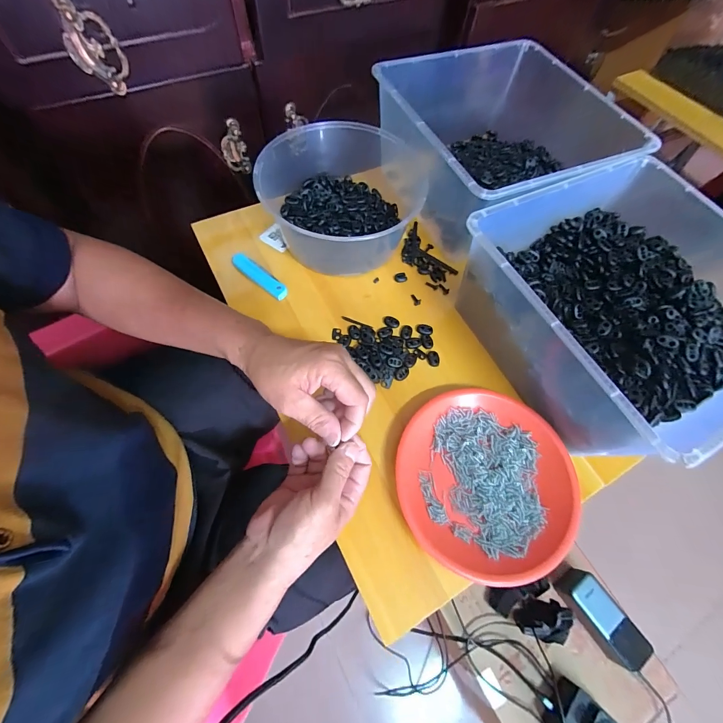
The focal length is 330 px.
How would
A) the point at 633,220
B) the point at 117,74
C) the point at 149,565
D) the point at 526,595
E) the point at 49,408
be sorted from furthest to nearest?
the point at 526,595
the point at 633,220
the point at 117,74
the point at 149,565
the point at 49,408

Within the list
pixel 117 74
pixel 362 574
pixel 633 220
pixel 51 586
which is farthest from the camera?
pixel 633 220

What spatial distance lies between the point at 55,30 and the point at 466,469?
2.148 feet

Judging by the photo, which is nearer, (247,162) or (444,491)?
(444,491)

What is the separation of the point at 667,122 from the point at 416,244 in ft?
2.665

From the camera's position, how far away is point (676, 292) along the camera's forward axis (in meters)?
0.409

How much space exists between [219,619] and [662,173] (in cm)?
67.6

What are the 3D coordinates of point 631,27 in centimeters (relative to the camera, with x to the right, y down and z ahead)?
(100.7, -124.3, 124.1)

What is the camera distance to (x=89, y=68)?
0.392 m

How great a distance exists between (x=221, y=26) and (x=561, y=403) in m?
0.624

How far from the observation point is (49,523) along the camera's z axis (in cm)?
20.9

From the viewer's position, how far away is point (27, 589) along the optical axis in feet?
0.627

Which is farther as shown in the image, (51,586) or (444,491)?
(444,491)

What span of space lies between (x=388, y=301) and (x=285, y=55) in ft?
1.302

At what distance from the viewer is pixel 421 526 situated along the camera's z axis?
345 millimetres

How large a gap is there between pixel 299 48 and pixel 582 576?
93.5 centimetres

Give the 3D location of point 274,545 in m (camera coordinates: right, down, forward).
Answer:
(-0.068, 0.144, 0.261)

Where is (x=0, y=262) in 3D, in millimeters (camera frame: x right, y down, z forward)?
(-270, -74, 249)

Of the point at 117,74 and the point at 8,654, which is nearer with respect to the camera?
the point at 8,654

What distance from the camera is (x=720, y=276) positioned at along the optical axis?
1.338ft

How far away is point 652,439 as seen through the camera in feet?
0.883

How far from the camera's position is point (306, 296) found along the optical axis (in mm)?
484

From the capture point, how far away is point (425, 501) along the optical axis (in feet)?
1.187
